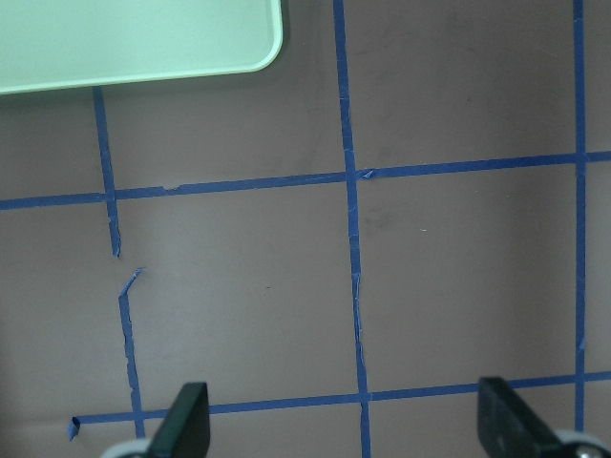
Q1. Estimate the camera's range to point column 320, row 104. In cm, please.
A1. 44.0 centimeters

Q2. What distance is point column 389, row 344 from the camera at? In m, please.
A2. 0.473 meters

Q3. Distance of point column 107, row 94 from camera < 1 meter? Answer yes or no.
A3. yes

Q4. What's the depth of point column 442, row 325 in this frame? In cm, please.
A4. 47.1 centimeters

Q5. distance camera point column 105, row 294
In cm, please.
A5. 45.9 centimeters

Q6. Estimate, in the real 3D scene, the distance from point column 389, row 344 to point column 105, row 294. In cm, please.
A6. 30.3 centimeters

